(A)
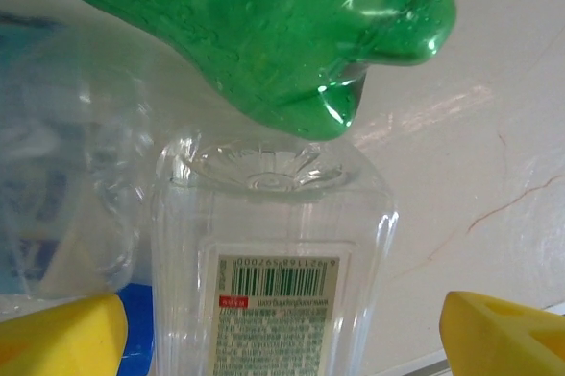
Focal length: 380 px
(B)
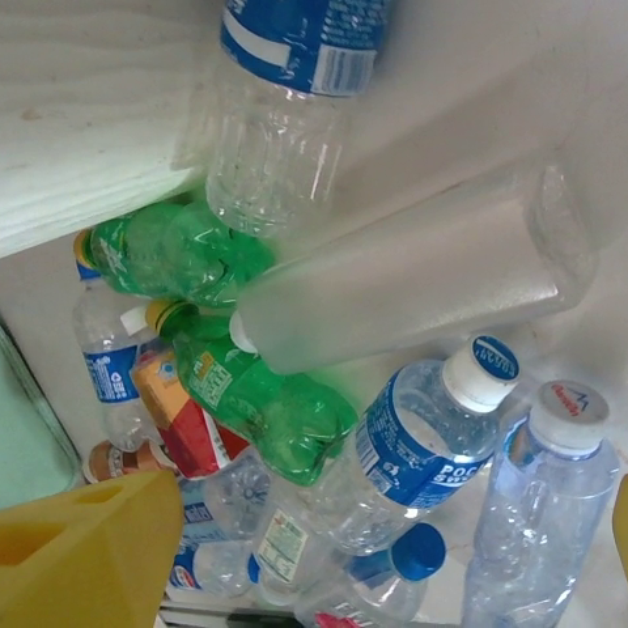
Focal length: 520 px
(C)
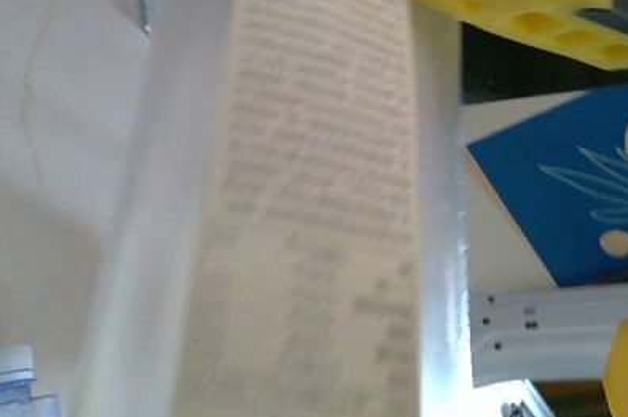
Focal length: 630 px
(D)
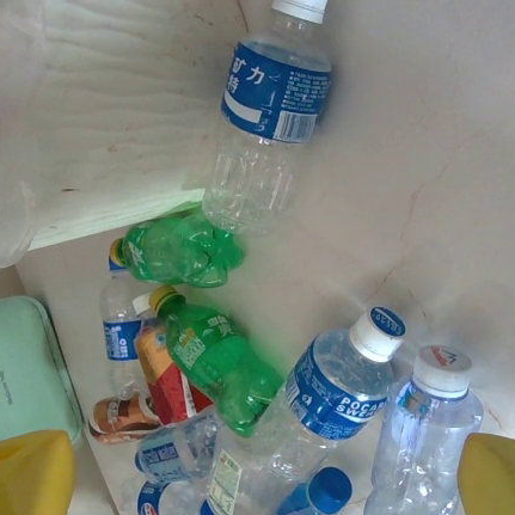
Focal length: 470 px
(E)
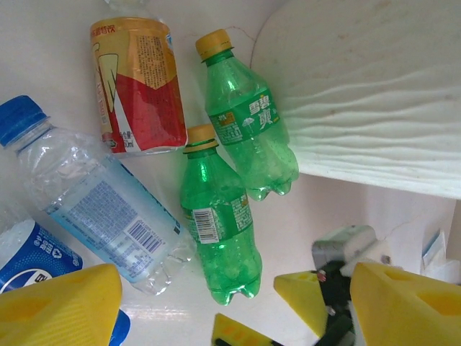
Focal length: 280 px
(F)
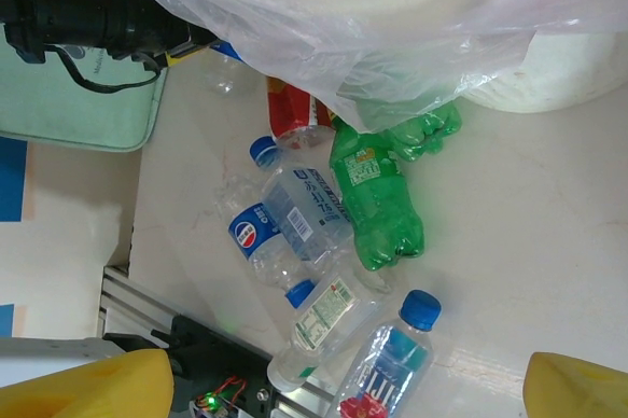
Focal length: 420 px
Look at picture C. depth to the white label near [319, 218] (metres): 0.090
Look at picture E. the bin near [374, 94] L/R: right
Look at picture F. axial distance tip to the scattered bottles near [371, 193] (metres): 0.257
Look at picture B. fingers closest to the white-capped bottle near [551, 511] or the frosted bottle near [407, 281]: frosted bottle
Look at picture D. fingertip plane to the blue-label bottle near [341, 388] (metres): 0.166
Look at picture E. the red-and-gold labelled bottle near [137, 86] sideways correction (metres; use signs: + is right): -0.065
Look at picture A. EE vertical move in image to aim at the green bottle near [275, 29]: up
